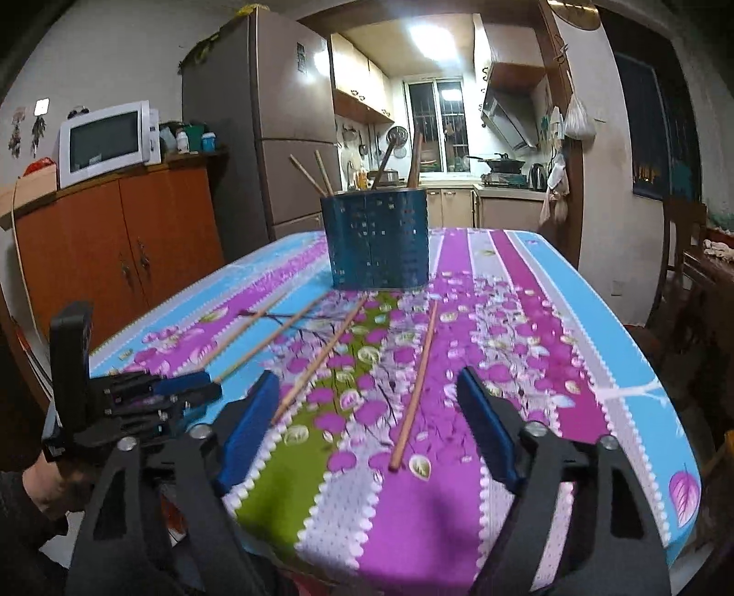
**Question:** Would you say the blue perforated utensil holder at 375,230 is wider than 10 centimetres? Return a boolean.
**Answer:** true

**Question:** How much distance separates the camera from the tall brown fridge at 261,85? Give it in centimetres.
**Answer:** It's roughly 78.4 centimetres from the lens.

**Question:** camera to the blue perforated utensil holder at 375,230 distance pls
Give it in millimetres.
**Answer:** 363 millimetres.

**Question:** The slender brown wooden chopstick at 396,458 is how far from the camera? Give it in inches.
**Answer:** Roughly 6.2 inches.

